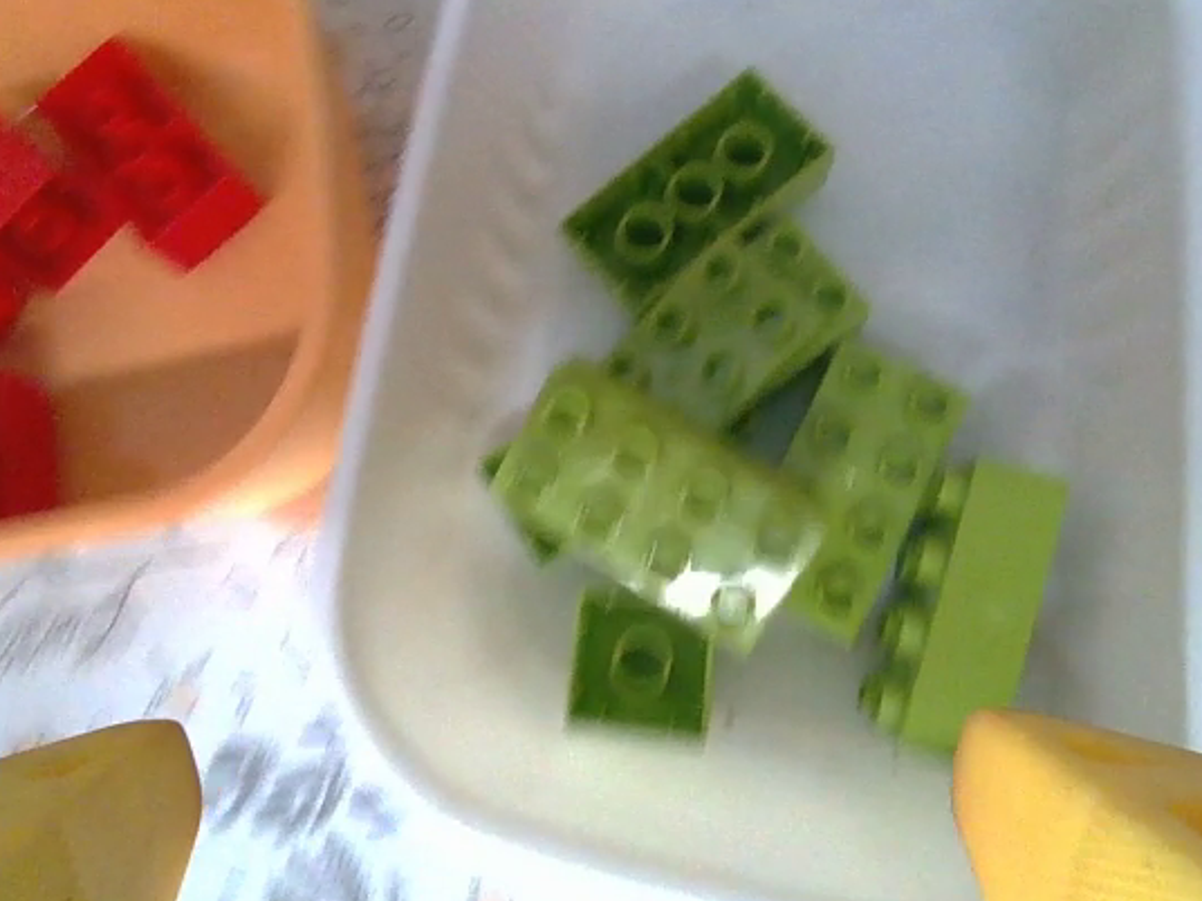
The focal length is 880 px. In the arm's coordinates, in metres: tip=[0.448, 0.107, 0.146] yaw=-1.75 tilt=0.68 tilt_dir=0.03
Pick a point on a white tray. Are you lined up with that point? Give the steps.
White tray: at (1052, 93)
Going straight down, the gripper lands at: (648, 693)
Offset right in the picture ~ 0.110 m
Offset up in the picture ~ 0.148 m
Picture right, in the arm's axes = (cos(yaw), sin(yaw)) = (cos(-1.75), sin(-1.75)) = (-0.178, -0.984)
Picture up, in the arm's axes = (-sin(yaw), cos(yaw)) = (0.984, -0.178)
Move = offset right * picture right + offset up * picture up = 0.110 * (-0.178, -0.984) + 0.148 * (0.984, -0.178) = (0.126, -0.135) m
New position = tip + move = (0.448, 0.107) + (0.126, -0.135) = (0.574, -0.028) m
Distance to move = sqrt(0.126**2 + (-0.135)**2) = 0.185 m
Lined up (within 0.02 m)? 0.185 >= 0.02, so no
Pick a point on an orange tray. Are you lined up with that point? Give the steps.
Orange tray: at (324, 227)
Going straight down, the gripper lands at: (648, 693)
Offset right in the picture ~ -0.061 m
Offset up in the picture ~ 0.097 m
Picture right, in the arm's axes = (cos(yaw), sin(yaw)) = (cos(-1.75), sin(-1.75)) = (-0.178, -0.984)
Picture up, in the arm's axes = (-sin(yaw), cos(yaw)) = (0.984, -0.178)
Move = offset right * picture right + offset up * picture up = -0.061 * (-0.178, -0.984) + 0.097 * (0.984, -0.178) = (0.106, 0.043) m
New position = tip + move = (0.448, 0.107) + (0.106, 0.043) = (0.554, 0.150) m
Distance to move = sqrt(0.106**2 + 0.043**2) = 0.114 m
Lined up (within 0.02 m)? 0.114 >= 0.02, so no
